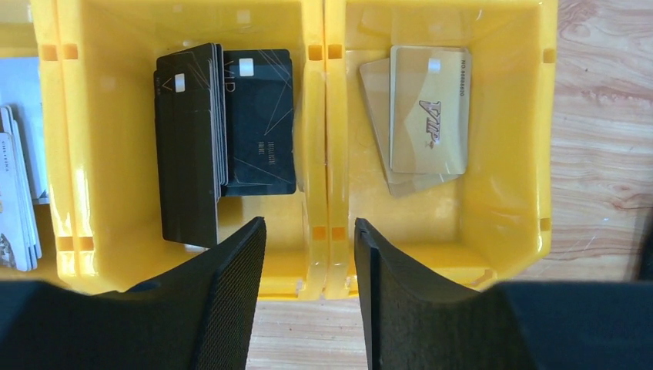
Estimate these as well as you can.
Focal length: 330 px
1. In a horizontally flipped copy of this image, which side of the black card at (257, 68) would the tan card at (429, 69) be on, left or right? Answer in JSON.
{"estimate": "left"}
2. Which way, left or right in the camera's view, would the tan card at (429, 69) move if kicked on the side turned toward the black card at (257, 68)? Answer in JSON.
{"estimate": "right"}
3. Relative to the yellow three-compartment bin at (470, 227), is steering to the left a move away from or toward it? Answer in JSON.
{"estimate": "away from"}
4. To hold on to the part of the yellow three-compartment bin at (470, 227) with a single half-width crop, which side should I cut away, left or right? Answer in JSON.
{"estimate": "left"}
